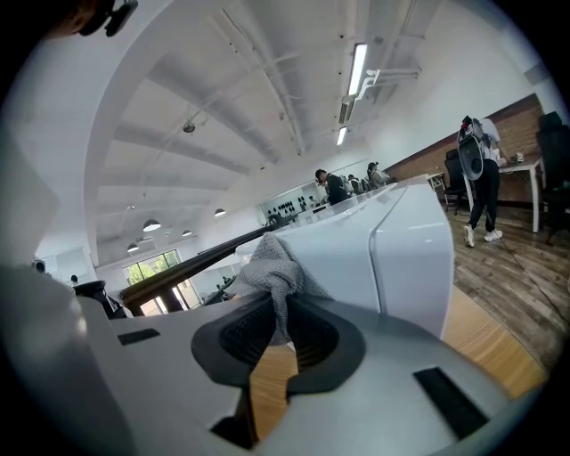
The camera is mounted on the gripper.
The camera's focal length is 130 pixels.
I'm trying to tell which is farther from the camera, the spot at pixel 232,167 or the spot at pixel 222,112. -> the spot at pixel 232,167
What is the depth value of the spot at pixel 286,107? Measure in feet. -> around 8.2 ft
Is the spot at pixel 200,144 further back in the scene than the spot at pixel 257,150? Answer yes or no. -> no
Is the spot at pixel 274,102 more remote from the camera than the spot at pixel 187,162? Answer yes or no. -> no
